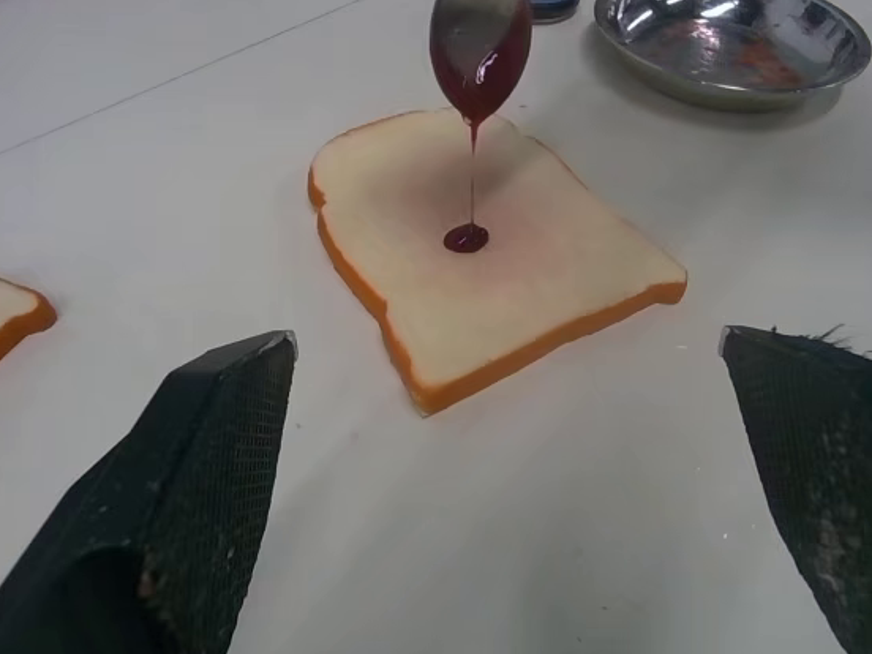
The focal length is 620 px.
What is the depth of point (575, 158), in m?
0.28
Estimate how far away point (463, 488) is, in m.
0.17
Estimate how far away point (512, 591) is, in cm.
15.5
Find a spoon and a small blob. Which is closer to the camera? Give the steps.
Spoon: at (481, 30), depth ≈ 16.3 cm
Small blob: at (465, 240), depth ≈ 22.8 cm
Depths: 16.3 < 22.8
Answer: spoon
